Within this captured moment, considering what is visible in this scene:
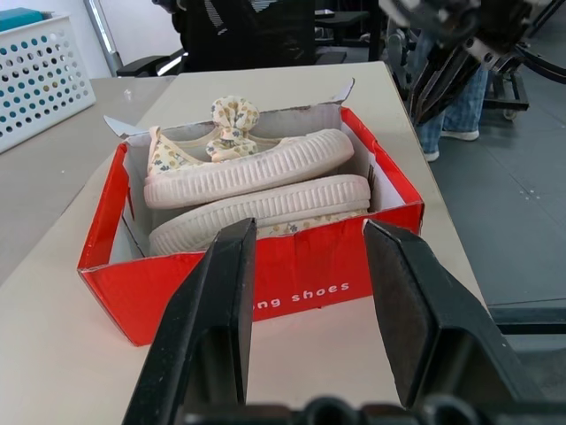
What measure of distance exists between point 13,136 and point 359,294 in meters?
0.518

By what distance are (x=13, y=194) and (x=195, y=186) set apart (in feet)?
0.946

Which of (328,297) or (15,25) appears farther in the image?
(15,25)

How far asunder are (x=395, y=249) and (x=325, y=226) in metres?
0.112

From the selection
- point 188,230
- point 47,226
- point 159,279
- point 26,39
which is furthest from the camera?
point 26,39

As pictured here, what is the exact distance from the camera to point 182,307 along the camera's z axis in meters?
0.065

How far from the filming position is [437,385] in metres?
0.067

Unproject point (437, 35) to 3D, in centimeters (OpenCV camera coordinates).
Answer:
(9.4, -10.7, 20.9)

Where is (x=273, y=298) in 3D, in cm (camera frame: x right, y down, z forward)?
(-0.5, 5.4, 22.2)

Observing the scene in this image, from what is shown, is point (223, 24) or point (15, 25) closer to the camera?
point (15, 25)

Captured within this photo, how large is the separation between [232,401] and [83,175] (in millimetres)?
419

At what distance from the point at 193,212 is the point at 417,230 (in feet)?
0.477

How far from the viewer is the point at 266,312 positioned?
23.0cm

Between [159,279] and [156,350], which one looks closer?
[156,350]

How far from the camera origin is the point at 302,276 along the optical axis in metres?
0.214

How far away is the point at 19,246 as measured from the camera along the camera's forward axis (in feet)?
1.063

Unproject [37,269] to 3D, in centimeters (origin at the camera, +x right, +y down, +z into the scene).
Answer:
(-21.0, 4.8, 29.8)

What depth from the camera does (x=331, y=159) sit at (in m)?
0.262

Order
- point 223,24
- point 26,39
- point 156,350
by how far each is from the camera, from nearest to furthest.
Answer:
point 156,350 < point 26,39 < point 223,24

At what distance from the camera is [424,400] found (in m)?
0.068

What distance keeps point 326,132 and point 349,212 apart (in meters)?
0.067

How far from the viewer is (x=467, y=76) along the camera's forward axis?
248 mm

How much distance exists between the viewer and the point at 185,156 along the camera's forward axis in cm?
27.6
